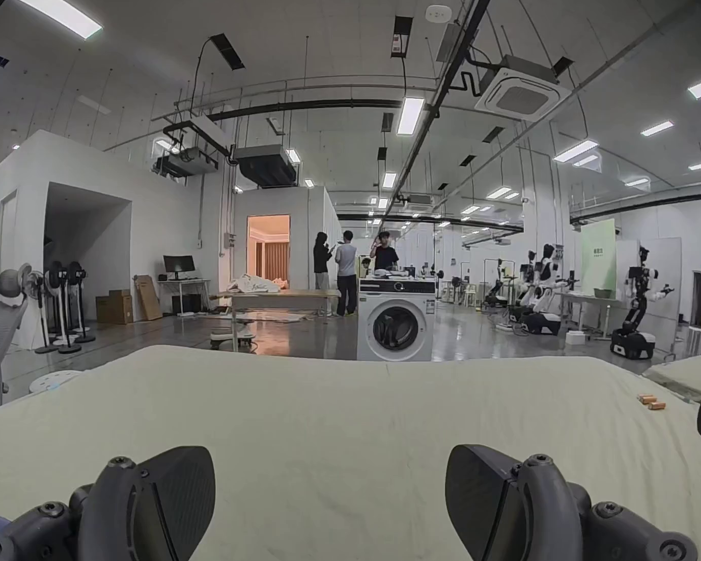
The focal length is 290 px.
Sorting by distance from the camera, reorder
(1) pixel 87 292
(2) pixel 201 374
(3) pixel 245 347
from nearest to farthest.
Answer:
1. (2) pixel 201 374
2. (3) pixel 245 347
3. (1) pixel 87 292

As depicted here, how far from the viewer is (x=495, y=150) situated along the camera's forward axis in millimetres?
8132

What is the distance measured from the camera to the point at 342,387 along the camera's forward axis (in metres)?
0.756

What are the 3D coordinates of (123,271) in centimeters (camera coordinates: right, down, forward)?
(-425.4, -31.3, 435.5)

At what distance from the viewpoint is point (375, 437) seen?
1.627 feet

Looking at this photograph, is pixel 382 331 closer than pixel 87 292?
Yes

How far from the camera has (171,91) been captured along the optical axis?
198.71 inches

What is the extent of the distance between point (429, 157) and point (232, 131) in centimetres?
588.0

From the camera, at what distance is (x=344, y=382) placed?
2.601 feet

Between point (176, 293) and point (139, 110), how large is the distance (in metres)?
5.087

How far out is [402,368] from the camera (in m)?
0.932

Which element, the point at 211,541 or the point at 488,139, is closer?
the point at 211,541

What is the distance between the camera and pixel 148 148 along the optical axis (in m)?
6.233

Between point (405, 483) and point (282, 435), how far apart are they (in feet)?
0.831

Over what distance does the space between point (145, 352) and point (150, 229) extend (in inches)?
210.99

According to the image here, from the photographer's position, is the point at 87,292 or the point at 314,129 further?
the point at 314,129

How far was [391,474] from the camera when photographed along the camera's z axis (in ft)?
1.255

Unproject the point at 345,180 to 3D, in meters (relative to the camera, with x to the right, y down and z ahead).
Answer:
(-0.116, -3.255, 9.069)

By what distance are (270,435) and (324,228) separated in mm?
6809

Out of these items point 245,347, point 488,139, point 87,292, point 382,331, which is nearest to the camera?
point 382,331

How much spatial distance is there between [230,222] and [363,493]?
293.31 inches

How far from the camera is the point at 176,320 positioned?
4.848 metres

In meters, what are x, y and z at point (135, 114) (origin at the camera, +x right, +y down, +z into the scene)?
(-5.481, -4.658, 5.439)
